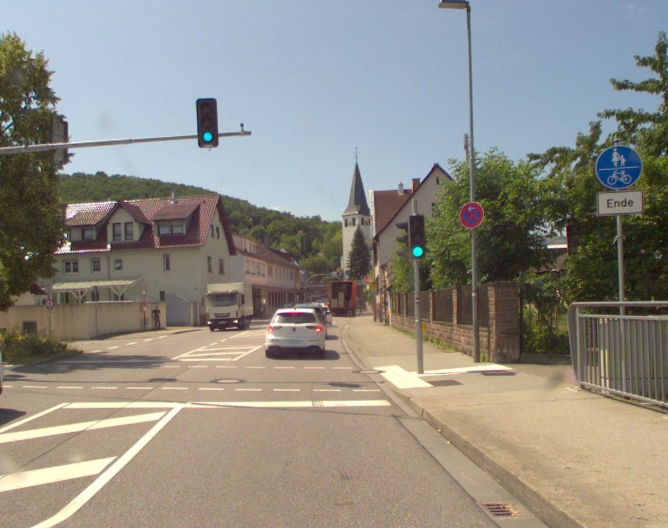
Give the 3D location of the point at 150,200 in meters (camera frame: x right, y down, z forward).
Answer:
(-17.53, -5.85, 56.15)

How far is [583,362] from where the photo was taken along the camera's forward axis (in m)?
9.24

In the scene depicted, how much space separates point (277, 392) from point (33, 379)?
5.77m

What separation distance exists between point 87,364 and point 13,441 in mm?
9547

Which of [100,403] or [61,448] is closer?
[61,448]

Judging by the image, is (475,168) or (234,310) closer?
(475,168)

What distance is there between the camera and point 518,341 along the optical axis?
44.2 feet

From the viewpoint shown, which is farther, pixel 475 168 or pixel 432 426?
pixel 475 168

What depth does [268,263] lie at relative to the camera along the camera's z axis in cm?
7686

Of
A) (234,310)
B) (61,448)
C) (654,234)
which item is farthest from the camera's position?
(234,310)

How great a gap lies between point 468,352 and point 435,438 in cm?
908

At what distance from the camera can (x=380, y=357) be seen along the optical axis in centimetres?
1620

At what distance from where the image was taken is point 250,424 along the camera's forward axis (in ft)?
24.7

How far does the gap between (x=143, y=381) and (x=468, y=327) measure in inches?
330

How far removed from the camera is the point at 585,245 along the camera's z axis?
1404 centimetres

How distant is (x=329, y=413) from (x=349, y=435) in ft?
4.70

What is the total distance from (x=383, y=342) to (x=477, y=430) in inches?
625

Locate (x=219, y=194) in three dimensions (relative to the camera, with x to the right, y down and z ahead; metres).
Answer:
(-10.89, -6.31, 55.67)

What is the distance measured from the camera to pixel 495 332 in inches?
535

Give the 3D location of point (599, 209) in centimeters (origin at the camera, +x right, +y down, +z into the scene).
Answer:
(359, -70, 873)

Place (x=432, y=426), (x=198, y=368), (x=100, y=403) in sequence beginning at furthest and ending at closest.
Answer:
(x=198, y=368)
(x=100, y=403)
(x=432, y=426)

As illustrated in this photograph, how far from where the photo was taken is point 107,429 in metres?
7.20

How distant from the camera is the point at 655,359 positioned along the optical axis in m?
7.39
